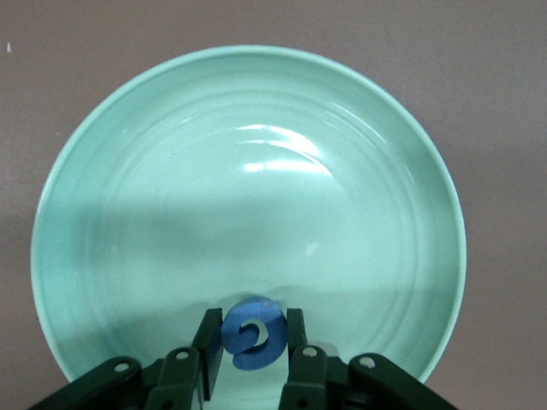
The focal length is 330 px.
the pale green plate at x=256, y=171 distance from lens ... 167 mm
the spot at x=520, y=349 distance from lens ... 186 mm
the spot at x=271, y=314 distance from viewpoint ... 146 mm
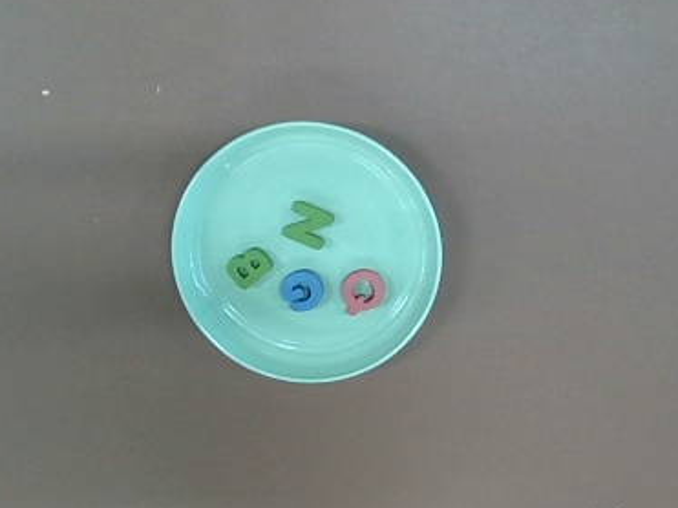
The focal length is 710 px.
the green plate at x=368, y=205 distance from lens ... 535 mm
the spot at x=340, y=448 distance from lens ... 590 mm
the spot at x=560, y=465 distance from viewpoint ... 577 mm
